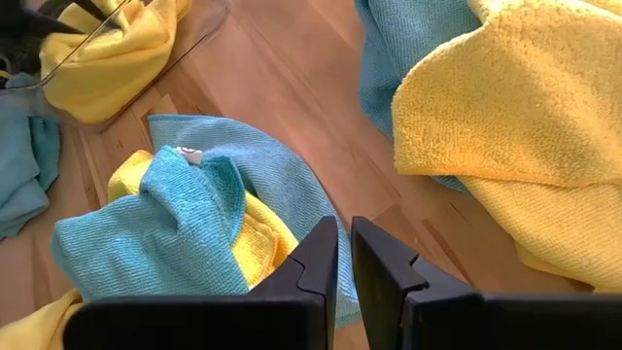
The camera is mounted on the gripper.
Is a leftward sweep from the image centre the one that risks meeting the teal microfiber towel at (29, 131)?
Yes.
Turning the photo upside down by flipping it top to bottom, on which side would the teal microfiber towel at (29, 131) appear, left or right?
Left.
